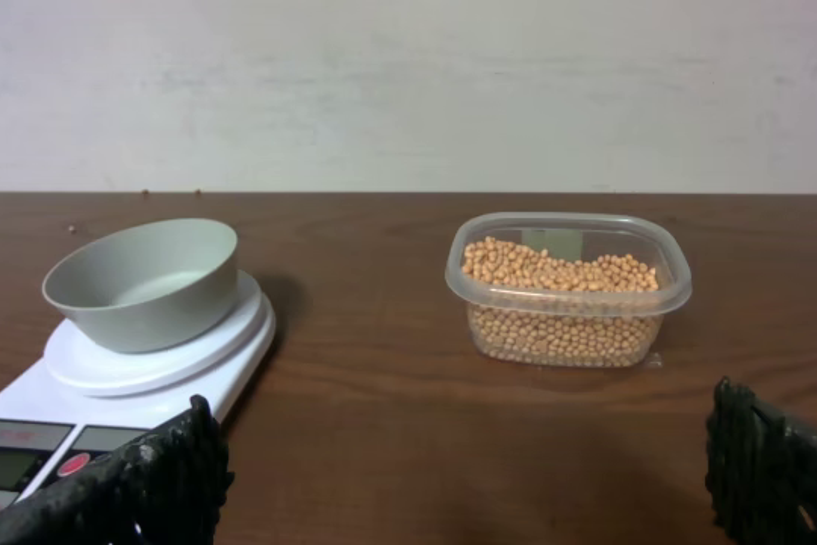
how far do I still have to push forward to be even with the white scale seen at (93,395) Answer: 17.2cm
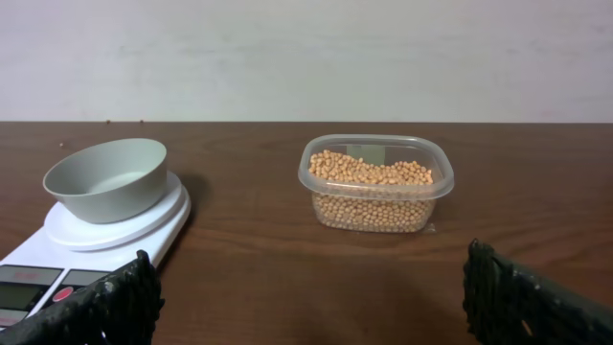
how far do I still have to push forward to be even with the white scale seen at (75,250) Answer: 17.2cm
